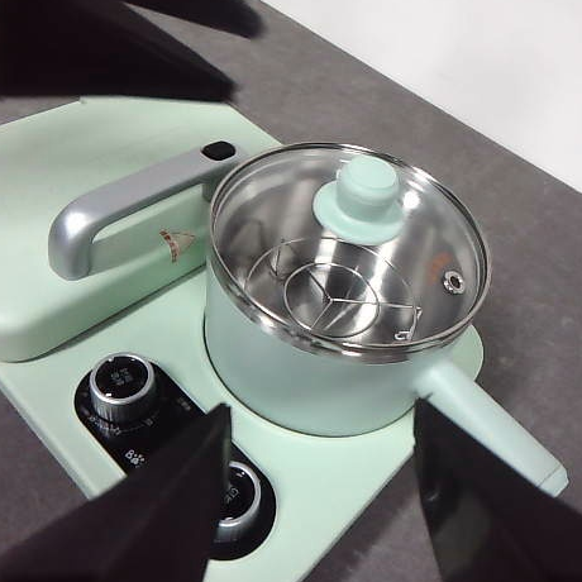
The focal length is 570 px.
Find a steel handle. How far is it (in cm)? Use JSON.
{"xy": [76, 225], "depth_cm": 31.0}
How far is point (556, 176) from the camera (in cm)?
65.6
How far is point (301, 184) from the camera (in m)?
0.353
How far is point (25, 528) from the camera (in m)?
0.320
